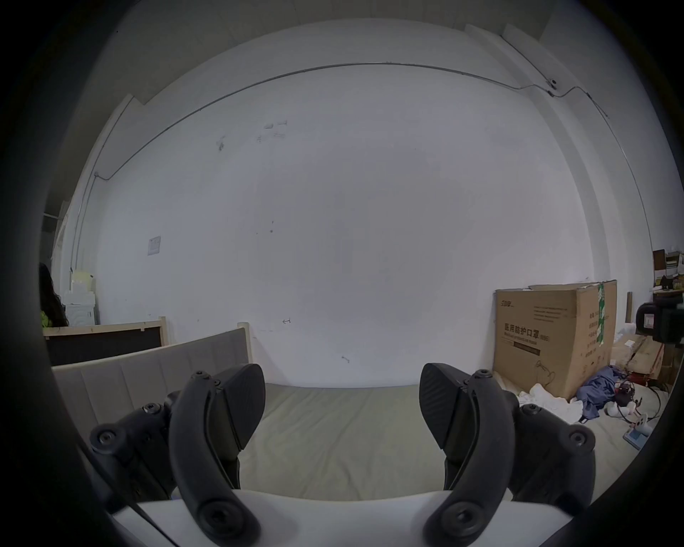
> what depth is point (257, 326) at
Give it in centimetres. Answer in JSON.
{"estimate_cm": 112.6}
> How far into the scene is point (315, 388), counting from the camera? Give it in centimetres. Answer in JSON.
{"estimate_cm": 102.2}
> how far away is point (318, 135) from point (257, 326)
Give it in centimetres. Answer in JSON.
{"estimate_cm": 133.1}
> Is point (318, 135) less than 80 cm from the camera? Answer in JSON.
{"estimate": false}
